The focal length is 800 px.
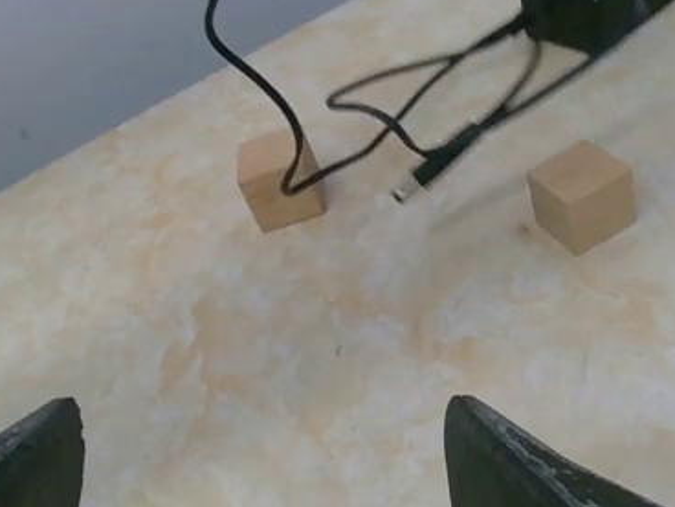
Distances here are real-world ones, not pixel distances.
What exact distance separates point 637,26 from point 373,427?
0.220 meters

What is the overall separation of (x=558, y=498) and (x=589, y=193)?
0.628 ft

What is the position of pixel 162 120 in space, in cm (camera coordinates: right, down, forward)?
(-10.2, -7.7, 46.2)

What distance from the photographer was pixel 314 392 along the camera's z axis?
0.279 metres

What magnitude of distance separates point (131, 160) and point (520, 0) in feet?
0.712

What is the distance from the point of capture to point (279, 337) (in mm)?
304

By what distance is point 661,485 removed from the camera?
0.714 ft

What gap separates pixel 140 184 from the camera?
1.372 ft

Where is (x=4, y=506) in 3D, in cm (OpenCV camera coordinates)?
(-4.4, 3.3, 9.9)

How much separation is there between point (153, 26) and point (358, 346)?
1.023ft

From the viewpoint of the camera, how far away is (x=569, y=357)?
0.257m

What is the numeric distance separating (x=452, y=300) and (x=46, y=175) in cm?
27.9

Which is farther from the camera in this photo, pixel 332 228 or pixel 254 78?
pixel 254 78

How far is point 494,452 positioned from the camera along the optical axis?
119mm

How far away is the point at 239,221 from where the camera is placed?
0.366 metres

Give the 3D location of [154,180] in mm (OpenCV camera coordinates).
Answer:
(-96, -38, 414)

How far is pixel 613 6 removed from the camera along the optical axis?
0.345m

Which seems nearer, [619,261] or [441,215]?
[619,261]

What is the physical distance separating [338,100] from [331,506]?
0.756 feet

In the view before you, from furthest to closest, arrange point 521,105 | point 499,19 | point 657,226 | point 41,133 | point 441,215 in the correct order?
point 41,133, point 499,19, point 521,105, point 441,215, point 657,226

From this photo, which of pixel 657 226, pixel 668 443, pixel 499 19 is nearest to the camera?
pixel 668 443

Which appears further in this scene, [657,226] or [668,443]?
[657,226]

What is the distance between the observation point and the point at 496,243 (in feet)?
0.997
